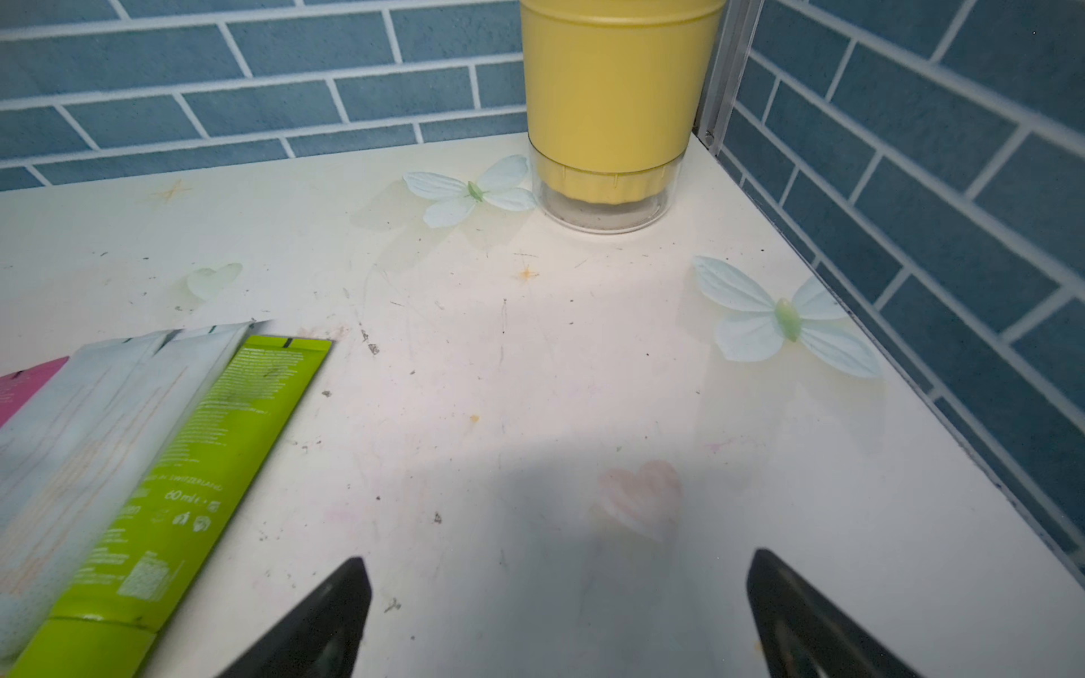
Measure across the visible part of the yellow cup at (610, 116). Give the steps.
Physical span ~ 10.5 cm
Opposite edges: (527, 116), (695, 116)
Span in pixels = 695 - 527 = 168 px
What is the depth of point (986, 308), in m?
0.22
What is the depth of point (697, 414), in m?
0.19
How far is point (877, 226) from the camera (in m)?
0.28
